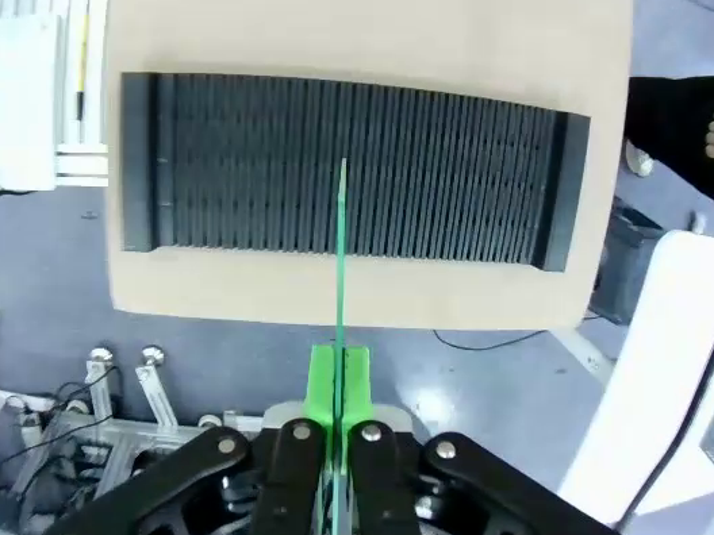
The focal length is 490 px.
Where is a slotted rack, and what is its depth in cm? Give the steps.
Position in the image: (357, 170)
Opposite edges: (348, 254), (357, 84)
Size in the image = √((357 − 348)² + (254 − 84)²) = 170 px
Real size ≈ 17.6 cm
Distance = focal length × real size ÷ size in the image = 490 × 17.6 ÷ 170 = 50.7 cm
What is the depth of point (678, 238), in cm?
57.3
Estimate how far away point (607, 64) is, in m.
0.486
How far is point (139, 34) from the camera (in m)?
0.443
